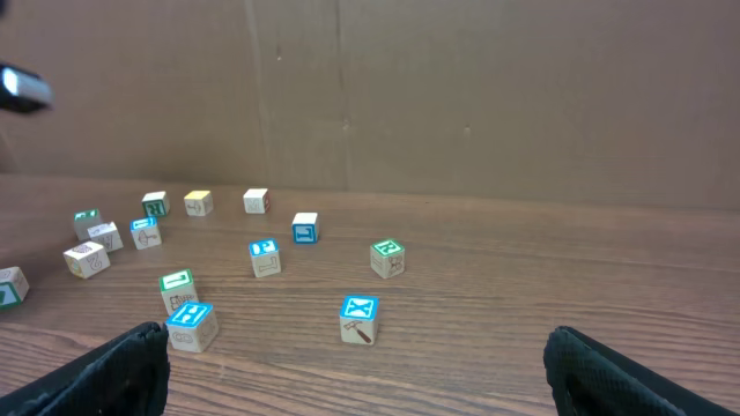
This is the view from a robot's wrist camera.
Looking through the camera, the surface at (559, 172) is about fifty-seven centimetres away.
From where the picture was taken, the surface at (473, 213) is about fifty-six centimetres away.
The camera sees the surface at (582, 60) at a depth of fifty centimetres.
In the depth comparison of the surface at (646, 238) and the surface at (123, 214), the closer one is the surface at (646, 238).
